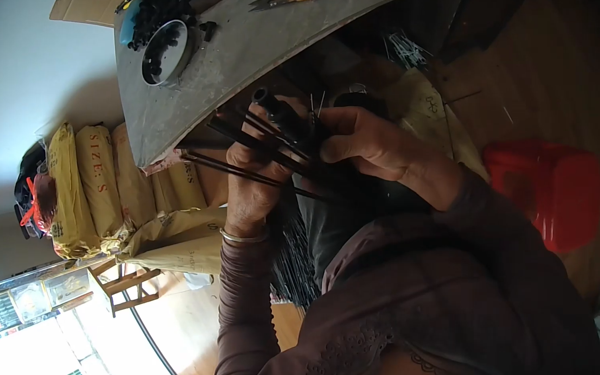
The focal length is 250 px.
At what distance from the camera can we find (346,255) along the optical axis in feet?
1.35

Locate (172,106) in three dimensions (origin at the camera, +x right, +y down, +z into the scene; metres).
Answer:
(-0.240, -0.156, 0.403)

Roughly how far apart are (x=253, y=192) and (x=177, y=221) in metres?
1.00

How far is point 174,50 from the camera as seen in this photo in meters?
0.42

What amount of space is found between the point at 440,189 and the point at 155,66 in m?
0.56

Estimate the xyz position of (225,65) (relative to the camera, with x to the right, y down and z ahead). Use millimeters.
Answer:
(-121, -204, 356)

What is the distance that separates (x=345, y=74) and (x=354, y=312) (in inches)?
39.87

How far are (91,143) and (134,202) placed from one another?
424 mm

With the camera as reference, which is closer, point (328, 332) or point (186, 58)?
point (328, 332)

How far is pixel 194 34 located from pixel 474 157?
3.564 ft

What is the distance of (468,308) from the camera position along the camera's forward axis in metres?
0.15

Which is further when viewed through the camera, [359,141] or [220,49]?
[220,49]

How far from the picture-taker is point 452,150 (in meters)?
0.93

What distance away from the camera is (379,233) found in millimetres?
369

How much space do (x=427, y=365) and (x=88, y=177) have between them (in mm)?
1348

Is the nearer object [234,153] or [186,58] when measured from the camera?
[234,153]

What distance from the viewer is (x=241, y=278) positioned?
0.957 ft

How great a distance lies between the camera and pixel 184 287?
1649 millimetres

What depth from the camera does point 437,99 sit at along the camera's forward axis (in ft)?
3.00

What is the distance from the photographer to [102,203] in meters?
0.85

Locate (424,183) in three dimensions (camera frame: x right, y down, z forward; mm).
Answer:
(140, -5, 250)
